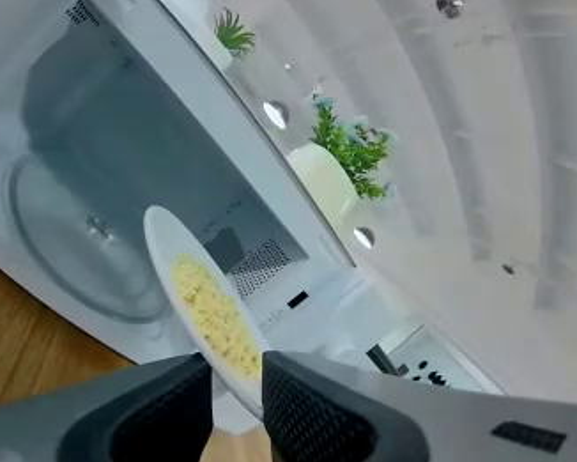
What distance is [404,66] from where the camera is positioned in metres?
2.97

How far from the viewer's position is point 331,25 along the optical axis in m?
3.14

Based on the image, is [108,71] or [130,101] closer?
[108,71]

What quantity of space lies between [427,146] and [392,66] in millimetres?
1256

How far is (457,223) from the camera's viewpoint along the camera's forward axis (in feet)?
14.37

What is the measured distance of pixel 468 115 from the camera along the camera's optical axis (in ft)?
9.25

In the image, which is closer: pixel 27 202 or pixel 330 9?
pixel 27 202

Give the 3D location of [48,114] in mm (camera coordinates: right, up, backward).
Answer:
(-305, 156, -243)

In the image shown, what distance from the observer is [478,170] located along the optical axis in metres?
3.27

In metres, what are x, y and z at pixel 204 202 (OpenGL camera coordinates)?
(-0.145, 0.050, -0.447)

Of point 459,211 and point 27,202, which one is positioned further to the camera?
point 459,211

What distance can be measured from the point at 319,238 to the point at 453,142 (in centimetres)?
392.1

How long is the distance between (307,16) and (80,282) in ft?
14.22

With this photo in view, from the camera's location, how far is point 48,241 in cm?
17.3

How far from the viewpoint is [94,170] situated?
347 mm

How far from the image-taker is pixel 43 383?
13.7 cm

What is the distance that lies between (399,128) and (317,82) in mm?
1559

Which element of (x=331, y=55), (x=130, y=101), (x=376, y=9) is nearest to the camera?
(x=130, y=101)

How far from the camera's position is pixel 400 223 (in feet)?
19.12

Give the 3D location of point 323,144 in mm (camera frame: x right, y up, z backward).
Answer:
(51, 122, -372)

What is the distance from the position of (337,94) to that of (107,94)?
4624mm

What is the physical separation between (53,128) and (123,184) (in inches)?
5.56

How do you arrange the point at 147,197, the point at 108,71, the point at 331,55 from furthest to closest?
the point at 331,55 → the point at 147,197 → the point at 108,71
